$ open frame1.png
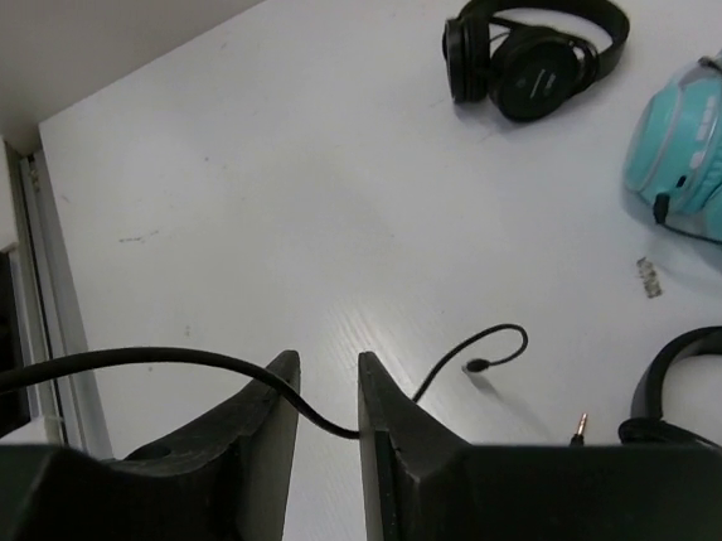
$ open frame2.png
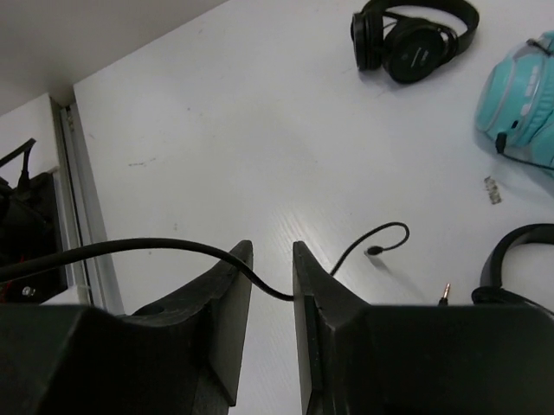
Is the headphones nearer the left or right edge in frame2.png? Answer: Right
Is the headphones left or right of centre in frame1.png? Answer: Right
